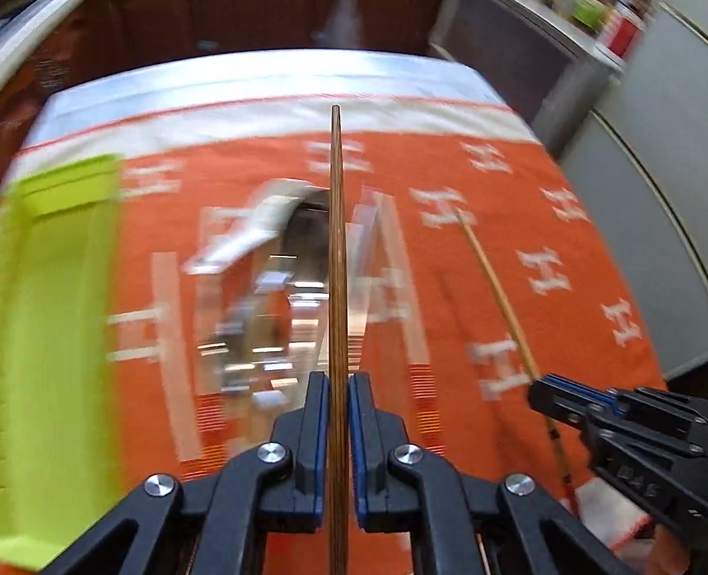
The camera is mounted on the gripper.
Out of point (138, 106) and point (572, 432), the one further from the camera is point (138, 106).
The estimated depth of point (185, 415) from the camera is 19.6 cm.
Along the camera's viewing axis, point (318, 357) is 22.4 cm out.
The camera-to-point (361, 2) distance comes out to 87.0 cm.
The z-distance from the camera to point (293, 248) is 25.0 cm.
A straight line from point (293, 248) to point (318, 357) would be 7.9 cm long.
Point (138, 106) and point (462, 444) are 47.4 cm apart.
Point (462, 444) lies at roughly 21.9 cm from the camera.
